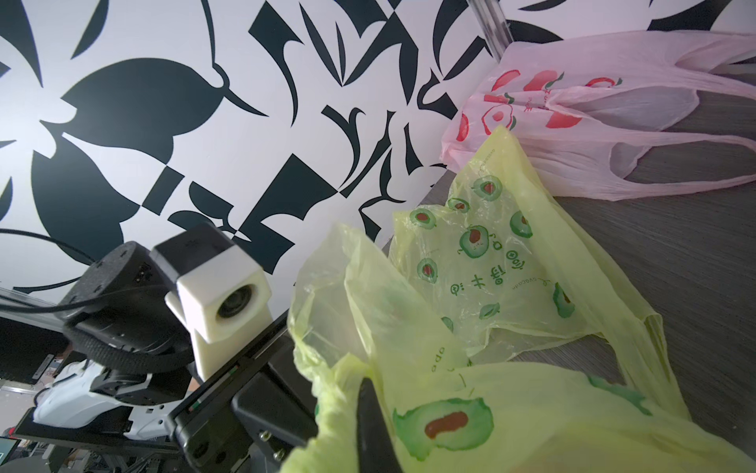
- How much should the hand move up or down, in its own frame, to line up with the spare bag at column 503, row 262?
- 13.0cm down
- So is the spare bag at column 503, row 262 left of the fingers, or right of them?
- Right
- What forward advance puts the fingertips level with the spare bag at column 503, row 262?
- Around 29.7cm
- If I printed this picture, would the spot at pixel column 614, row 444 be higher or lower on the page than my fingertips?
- Lower
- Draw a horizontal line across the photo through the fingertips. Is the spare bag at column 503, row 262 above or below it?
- Above
